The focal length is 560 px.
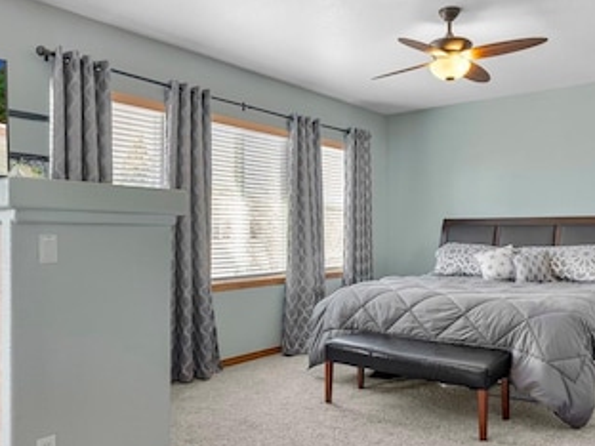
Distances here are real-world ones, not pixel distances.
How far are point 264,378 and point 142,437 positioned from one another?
6.33 ft

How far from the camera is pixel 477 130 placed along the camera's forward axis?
5.95 metres

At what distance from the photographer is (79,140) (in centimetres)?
375

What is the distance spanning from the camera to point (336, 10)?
365cm

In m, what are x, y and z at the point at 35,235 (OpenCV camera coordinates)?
(-0.96, 0.05, 2.17)

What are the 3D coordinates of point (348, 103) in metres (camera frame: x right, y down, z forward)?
(0.57, -1.30, 6.12)

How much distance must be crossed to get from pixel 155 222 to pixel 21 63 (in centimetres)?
180

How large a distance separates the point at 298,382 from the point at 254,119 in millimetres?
2348

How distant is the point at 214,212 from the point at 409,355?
2.26m

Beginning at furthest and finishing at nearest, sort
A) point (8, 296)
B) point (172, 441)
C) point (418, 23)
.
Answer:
1. point (418, 23)
2. point (172, 441)
3. point (8, 296)

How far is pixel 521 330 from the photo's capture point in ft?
10.3

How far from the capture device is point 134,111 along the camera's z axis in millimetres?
4298

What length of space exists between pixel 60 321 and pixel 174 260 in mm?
2051

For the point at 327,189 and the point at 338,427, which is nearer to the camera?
the point at 338,427

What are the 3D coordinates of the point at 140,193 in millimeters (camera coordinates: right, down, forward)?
(-658, -123, 2456)

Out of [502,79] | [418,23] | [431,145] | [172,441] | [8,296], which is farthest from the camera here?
[431,145]

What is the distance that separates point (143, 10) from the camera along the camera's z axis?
3768 millimetres

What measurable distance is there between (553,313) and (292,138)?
295 cm

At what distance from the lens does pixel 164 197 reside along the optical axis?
2.56 m

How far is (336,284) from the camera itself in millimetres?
5896

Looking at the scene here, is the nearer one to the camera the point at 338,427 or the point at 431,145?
the point at 338,427

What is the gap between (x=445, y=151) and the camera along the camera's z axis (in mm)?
6197

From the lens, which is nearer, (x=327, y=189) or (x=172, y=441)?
(x=172, y=441)
